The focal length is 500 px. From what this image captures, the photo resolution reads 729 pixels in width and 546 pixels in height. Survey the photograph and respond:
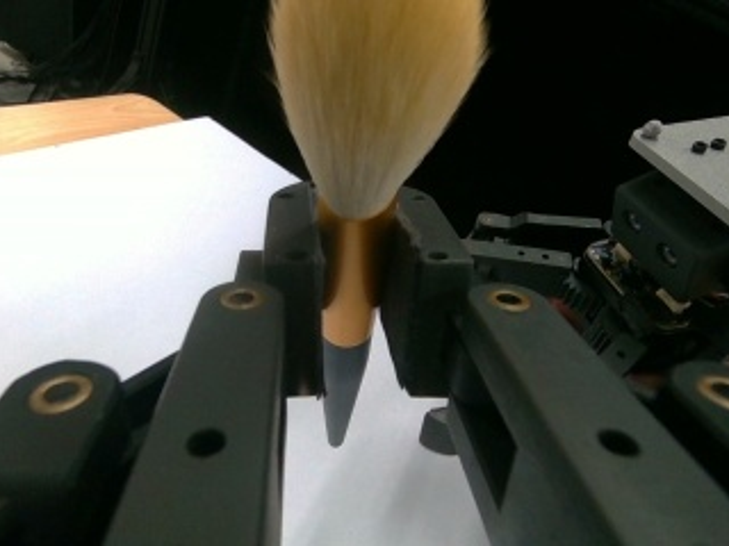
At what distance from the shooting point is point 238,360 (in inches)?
2.55

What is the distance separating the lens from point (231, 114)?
1440 mm

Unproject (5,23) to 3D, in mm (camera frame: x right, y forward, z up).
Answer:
(-1190, 1527, 830)

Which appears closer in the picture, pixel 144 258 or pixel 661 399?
pixel 661 399

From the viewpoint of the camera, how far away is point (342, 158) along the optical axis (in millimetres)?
87

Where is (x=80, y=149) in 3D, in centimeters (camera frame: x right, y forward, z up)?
(-24.7, 40.9, 10.8)

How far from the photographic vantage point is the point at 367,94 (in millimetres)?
79

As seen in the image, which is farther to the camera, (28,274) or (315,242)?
(28,274)

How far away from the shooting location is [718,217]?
0.600 ft

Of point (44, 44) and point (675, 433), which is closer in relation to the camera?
point (675, 433)

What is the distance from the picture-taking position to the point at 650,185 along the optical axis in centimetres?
20.1

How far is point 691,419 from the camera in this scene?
6.5cm

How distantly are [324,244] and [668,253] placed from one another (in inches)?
5.94

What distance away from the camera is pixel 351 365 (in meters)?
0.12

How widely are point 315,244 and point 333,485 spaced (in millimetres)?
223

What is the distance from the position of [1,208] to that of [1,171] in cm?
4.6

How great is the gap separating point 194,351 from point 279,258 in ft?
0.08

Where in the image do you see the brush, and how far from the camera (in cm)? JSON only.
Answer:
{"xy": [354, 194], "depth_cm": 9.2}
